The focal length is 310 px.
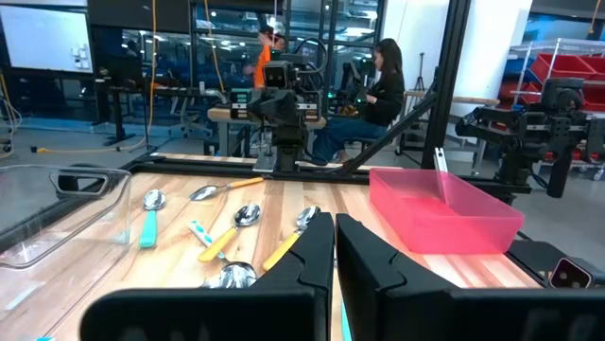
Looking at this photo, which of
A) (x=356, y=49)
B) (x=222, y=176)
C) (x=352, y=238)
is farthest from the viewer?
(x=356, y=49)

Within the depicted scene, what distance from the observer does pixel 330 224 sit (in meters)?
0.10

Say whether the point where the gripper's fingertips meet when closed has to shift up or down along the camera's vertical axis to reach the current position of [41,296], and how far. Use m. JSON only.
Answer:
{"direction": "down", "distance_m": 0.114}

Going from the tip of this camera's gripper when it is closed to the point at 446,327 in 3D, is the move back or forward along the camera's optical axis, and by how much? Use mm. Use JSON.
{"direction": "back", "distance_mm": 72}

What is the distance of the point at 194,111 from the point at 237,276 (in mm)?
4437

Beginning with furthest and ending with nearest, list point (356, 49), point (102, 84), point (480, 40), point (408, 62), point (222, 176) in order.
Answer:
1. point (408, 62)
2. point (356, 49)
3. point (480, 40)
4. point (102, 84)
5. point (222, 176)

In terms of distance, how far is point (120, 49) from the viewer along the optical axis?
162.11 inches

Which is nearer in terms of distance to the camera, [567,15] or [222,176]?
[222,176]

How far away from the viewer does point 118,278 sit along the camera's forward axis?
368mm

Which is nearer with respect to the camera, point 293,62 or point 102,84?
point 293,62

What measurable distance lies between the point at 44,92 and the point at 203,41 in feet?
7.57

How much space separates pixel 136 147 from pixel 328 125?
260.4 centimetres

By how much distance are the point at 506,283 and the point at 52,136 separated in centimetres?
509.2

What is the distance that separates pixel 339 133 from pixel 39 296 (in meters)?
2.26

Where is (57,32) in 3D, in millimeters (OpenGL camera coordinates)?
(-3295, 1864, -4016)

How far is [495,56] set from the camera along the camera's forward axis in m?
4.11

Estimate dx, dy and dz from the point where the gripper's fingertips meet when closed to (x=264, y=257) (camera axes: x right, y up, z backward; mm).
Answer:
(-69, -100, -326)

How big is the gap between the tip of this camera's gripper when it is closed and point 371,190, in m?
0.56

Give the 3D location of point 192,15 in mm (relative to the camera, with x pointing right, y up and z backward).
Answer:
(-1541, 2143, -4131)

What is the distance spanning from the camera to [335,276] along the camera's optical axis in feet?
1.24

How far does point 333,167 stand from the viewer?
88.0 centimetres

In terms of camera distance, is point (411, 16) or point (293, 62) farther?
point (411, 16)

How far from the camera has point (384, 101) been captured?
8.306ft

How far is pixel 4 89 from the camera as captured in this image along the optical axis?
3.80 m

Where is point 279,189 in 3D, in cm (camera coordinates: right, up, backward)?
(-6.0, -3.7, -69.9)

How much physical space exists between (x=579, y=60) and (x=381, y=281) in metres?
5.21

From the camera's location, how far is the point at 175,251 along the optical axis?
430mm
